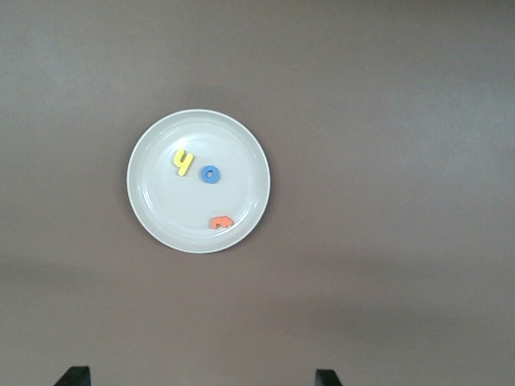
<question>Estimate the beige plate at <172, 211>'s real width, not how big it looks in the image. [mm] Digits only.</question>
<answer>200</answer>
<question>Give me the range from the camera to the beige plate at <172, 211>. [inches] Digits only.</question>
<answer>21.9</answer>
